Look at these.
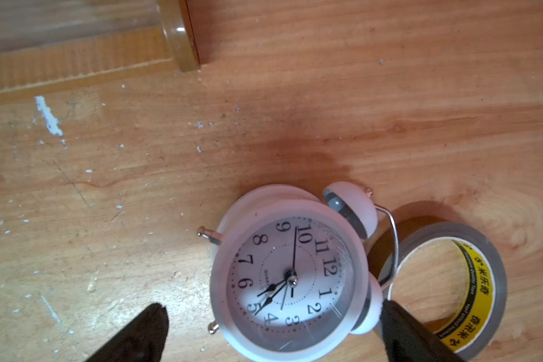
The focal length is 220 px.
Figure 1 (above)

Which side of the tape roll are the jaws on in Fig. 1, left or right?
left

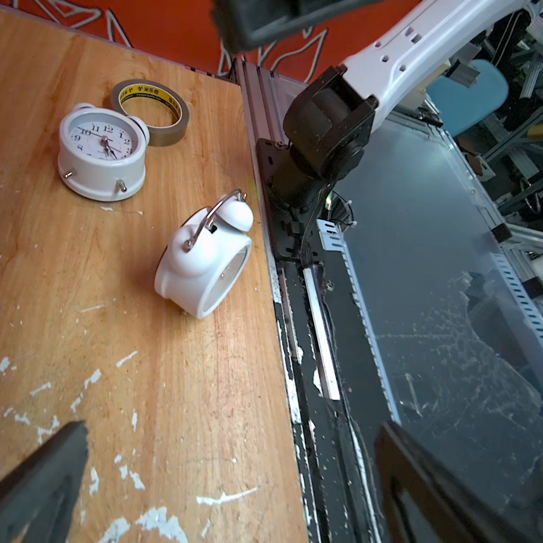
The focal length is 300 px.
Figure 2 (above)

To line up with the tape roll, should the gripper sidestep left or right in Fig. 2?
left

